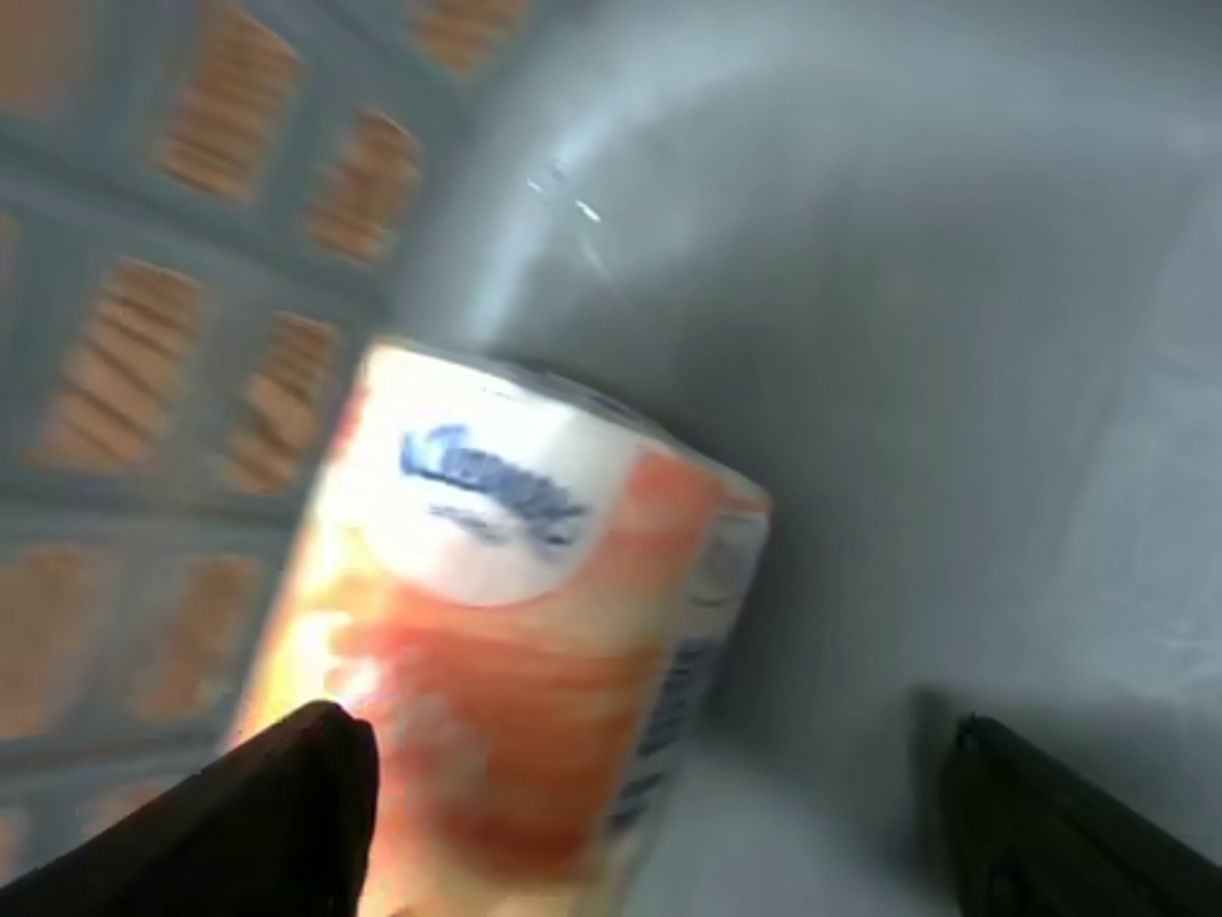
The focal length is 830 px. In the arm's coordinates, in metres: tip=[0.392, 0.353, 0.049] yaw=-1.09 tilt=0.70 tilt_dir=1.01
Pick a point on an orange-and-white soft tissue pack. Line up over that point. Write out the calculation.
Orange-and-white soft tissue pack: at (510, 625)
Going straight down, the gripper lands at: (710, 722)
Error right in the image ≈ -0.014 m
Error up in the image ≈ 0.015 m
Image right, in the arm's axes = (cos(yaw), sin(yaw)) = (cos(-1.09), sin(-1.09)) = (0.462, -0.887)
Image up, in the arm's axes = (-sin(yaw), cos(yaw)) = (0.887, 0.462)
Move = error right × image right + error up × image up = -0.014 × (0.462, -0.887) + 0.015 × (0.887, 0.462) = (0.007, 0.019) m
New position = tip + move = (0.392, 0.353) + (0.007, 0.019) = (0.399, 0.372) m
Length of the move = √(0.007² + 0.019²) = 0.02025 m
Lined up before the move (within 0.02 m)? 0.02025 ≥ 0.02, so no
